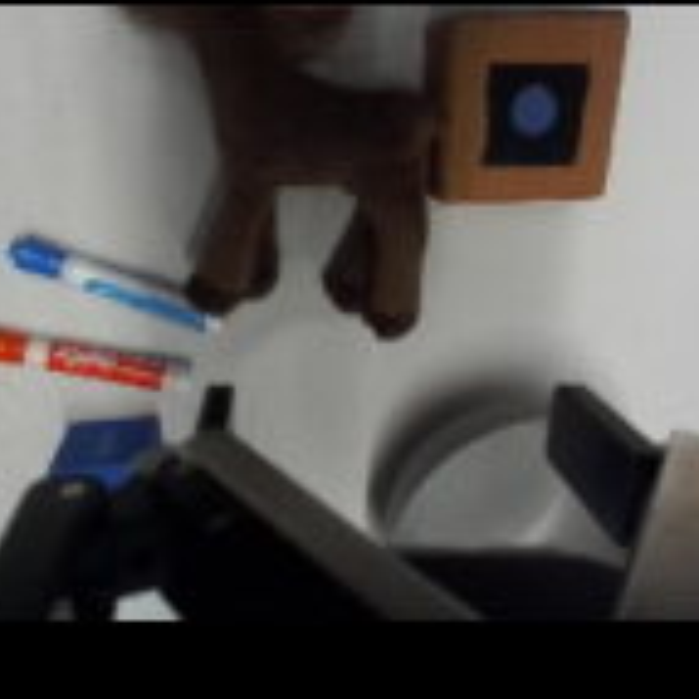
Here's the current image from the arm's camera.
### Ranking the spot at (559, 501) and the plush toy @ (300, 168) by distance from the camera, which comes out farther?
spot at (559, 501)

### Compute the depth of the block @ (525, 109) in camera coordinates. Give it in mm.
296

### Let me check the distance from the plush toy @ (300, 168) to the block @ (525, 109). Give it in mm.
115

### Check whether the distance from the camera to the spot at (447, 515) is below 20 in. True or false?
true

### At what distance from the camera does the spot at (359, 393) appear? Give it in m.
0.380

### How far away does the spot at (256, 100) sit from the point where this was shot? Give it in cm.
25.8

